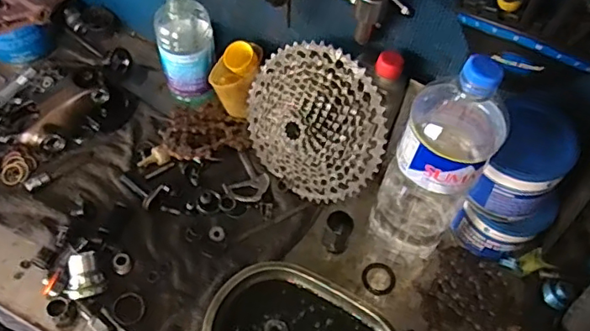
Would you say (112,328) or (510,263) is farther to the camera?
(510,263)

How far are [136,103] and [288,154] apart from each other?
0.838 feet

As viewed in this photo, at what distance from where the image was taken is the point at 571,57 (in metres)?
0.478

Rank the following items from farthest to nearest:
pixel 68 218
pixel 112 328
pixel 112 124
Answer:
pixel 112 124 → pixel 68 218 → pixel 112 328

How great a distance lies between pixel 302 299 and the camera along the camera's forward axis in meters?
0.626

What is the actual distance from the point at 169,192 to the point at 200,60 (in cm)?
18.3

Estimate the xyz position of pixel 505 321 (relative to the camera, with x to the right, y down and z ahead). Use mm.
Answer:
(247, 183, 628)

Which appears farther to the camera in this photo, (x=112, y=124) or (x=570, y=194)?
(x=112, y=124)

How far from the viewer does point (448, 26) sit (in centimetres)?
58.6

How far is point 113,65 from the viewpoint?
79.6 cm

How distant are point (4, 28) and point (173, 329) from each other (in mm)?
347

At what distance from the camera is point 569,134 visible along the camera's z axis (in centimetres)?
53.0

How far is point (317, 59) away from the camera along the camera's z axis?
25.02 inches

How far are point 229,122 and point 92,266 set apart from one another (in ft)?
0.881

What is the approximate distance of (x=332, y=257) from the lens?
2.227 ft

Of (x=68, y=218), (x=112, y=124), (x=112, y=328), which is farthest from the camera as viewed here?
(x=112, y=124)

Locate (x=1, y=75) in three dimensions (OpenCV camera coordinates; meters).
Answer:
(-0.434, -0.134, 0.800)

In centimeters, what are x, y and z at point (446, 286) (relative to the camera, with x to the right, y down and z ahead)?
(18.4, 14.7, 64.9)

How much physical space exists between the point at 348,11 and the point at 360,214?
9.93 inches

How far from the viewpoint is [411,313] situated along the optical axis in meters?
0.634

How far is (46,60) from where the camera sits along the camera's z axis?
2.611 ft

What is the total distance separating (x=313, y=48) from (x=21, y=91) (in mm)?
423

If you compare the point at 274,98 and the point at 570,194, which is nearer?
the point at 570,194
